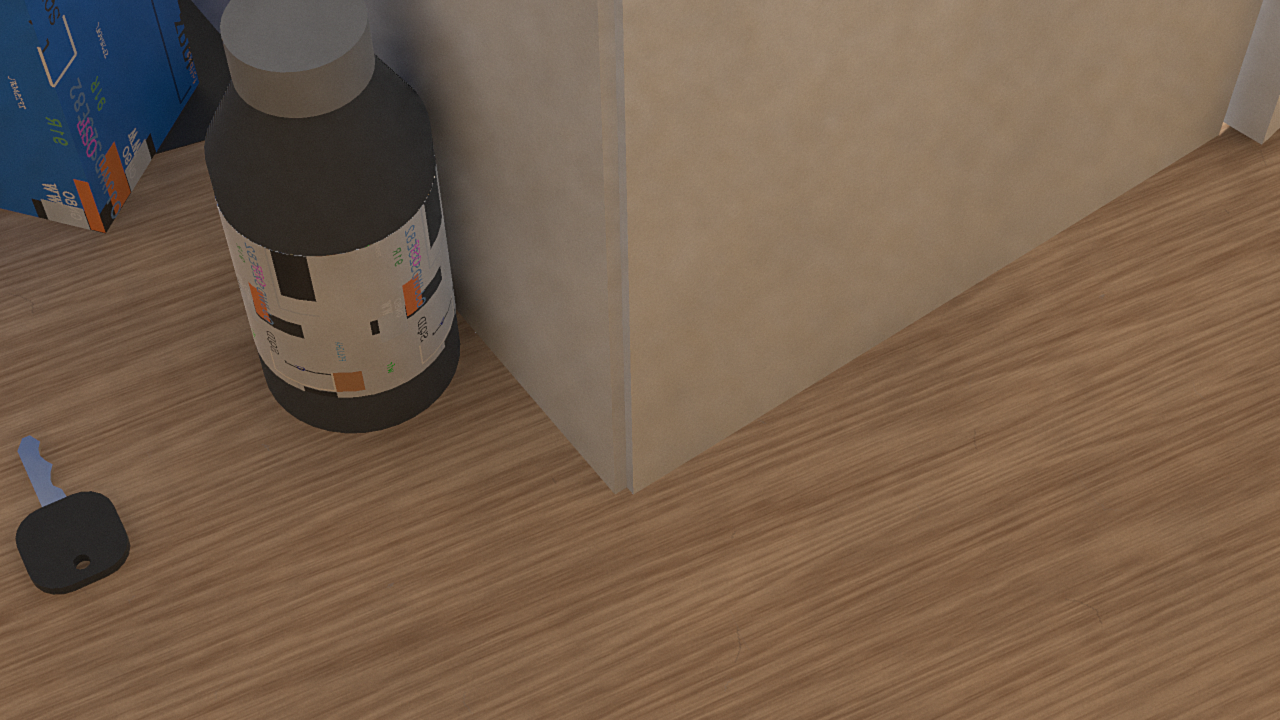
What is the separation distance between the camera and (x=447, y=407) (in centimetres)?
47.7

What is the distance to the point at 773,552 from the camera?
1.481ft

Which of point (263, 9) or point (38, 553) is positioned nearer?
point (263, 9)

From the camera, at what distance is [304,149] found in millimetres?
403

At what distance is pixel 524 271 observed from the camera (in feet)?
1.435

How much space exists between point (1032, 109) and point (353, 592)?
0.193 metres

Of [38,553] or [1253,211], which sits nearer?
[38,553]

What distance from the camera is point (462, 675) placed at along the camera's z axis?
1.420 ft

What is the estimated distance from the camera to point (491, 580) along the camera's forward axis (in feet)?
1.468

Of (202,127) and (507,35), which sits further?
(202,127)

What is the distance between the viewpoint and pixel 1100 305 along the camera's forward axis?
49.4cm

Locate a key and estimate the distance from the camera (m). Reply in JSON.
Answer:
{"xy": [67, 531], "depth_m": 0.453}

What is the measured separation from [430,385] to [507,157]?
8.1 cm

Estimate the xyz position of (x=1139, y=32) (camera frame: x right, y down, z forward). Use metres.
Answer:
(0.118, -0.078, 0.461)

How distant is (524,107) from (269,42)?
54 mm

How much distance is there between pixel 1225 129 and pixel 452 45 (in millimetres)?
235

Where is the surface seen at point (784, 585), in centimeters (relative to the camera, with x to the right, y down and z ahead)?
(3.3, 5.2, 44.6)

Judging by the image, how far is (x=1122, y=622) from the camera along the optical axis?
1.442 feet
